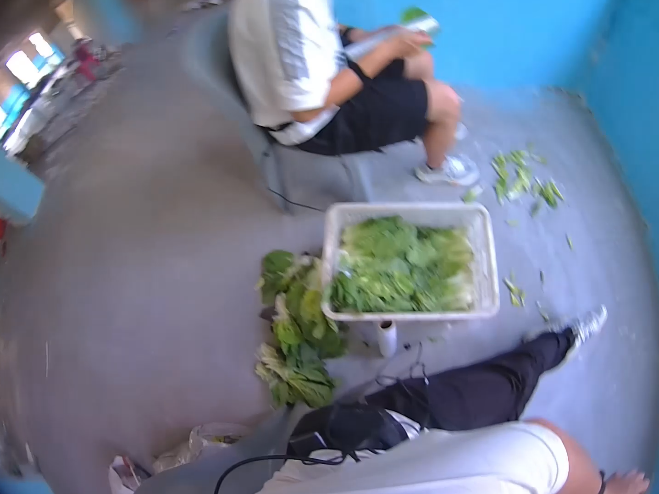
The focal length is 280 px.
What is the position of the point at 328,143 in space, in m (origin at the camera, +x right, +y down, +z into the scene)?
(-0.005, -0.299, 0.779)

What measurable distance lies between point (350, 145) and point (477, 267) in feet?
1.989

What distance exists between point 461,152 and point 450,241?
53.0 centimetres

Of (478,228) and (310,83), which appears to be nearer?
(310,83)

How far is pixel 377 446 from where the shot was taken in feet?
1.106

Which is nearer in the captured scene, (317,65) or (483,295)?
(317,65)

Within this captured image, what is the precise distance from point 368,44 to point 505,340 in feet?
3.836

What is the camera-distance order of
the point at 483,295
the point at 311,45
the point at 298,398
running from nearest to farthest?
the point at 311,45
the point at 483,295
the point at 298,398

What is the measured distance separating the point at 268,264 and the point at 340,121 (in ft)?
2.201

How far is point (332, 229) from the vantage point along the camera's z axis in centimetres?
90.7

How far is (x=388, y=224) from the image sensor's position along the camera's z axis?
0.915m

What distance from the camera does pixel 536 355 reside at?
0.613 meters

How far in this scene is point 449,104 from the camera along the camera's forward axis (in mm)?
682

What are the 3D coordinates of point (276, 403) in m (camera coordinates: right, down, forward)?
(-0.208, 0.599, 0.953)

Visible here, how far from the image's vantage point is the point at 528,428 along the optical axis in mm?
155

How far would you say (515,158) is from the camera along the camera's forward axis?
3.847 ft

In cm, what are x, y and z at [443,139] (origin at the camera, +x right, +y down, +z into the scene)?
(38.0, -35.8, 84.7)

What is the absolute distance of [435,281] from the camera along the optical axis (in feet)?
2.958

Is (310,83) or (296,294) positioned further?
(296,294)

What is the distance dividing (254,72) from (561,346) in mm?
1221

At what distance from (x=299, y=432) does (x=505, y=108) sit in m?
1.892

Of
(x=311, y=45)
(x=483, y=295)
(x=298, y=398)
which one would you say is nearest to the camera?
(x=311, y=45)

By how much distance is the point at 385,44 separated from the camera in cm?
55.4
